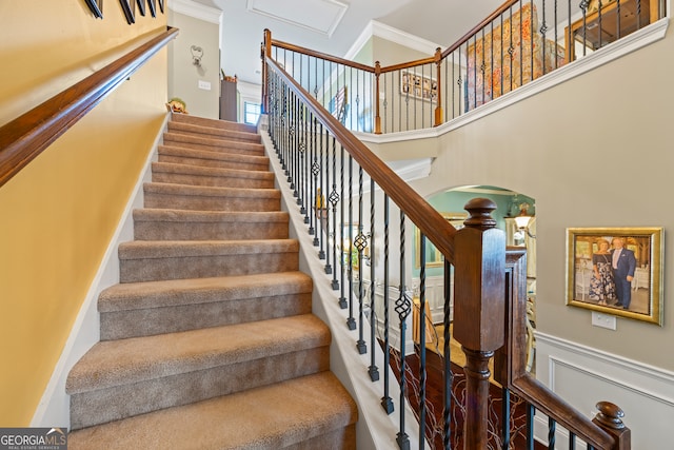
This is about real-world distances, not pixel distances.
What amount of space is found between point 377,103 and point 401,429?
11.8 feet

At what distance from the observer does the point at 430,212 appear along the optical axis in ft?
2.46

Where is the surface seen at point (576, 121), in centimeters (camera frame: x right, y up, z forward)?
(179, 77, 212)

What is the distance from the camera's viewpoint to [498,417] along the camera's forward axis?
2.70 metres

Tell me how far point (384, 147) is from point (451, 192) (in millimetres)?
2898

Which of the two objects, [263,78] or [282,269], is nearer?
[282,269]

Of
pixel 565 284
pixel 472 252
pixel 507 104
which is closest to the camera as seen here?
pixel 472 252

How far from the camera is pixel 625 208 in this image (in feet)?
6.09

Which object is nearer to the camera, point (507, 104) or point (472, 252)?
point (472, 252)

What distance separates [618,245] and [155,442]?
8.73 ft

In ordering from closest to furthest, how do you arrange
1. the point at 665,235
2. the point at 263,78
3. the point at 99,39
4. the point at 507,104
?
the point at 99,39 → the point at 665,235 → the point at 507,104 → the point at 263,78

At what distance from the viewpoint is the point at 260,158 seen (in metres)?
2.58

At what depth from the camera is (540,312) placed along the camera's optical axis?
2387 millimetres

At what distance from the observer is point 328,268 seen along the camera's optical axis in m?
1.53

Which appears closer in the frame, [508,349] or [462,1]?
[508,349]

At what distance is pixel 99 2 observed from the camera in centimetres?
117

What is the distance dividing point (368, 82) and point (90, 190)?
4814mm

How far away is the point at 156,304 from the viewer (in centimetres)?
121

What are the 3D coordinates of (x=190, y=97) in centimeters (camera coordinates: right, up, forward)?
(-236, 205, 455)

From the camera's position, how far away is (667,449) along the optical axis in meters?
1.73

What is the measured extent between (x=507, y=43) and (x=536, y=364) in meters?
4.69

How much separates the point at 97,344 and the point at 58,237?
466mm

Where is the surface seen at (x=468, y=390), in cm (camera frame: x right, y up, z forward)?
(29, -37, 63)
